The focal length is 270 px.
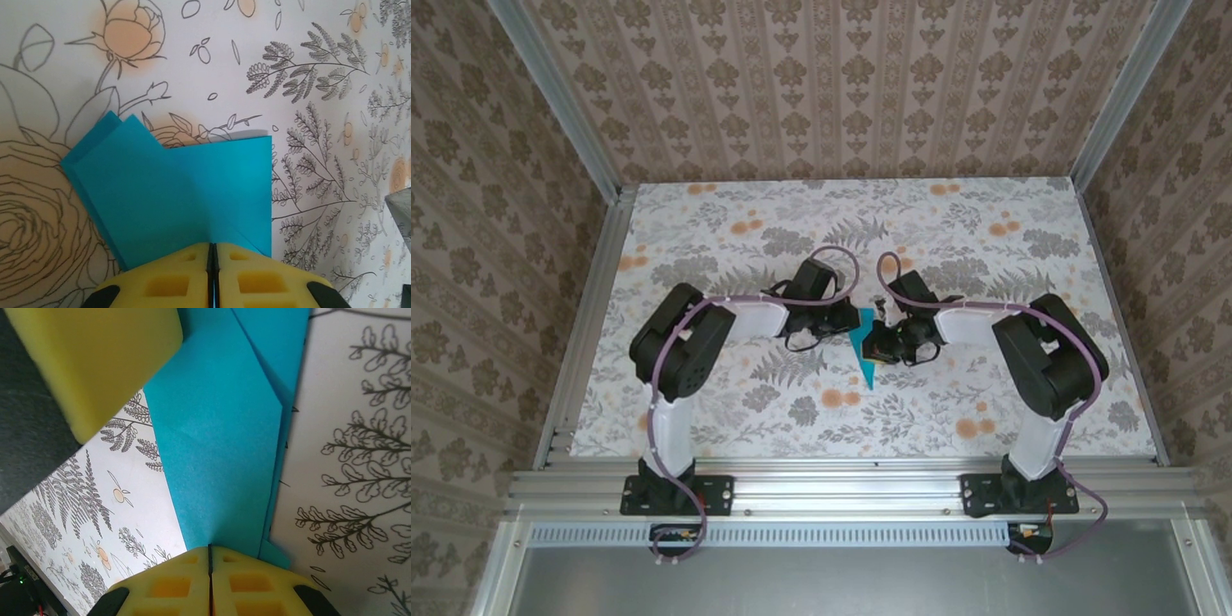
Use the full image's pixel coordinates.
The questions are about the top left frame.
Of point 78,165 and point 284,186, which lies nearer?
point 78,165

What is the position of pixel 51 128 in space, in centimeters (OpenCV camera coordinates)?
(-3.6, -0.6, 6.3)

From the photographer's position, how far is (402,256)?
25.2 centimetres

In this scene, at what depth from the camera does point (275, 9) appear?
107 millimetres

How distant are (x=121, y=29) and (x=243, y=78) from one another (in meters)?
0.046

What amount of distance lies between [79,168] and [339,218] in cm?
15.0

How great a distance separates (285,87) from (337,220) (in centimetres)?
9.3

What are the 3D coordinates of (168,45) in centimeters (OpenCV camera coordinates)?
(-1.1, -3.2, 7.9)

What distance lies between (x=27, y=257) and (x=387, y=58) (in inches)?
8.86

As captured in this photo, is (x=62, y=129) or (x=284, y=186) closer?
(x=62, y=129)

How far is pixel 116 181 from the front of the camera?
0.072 meters

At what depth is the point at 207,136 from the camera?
91 mm

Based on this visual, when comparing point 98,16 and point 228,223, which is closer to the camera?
point 98,16

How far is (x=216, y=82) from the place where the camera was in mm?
92

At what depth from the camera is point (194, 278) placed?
66mm

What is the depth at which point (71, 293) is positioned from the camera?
0.069 meters

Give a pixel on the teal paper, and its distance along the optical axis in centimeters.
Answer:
[184, 189], 8.5 centimeters

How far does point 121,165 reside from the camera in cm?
7.2
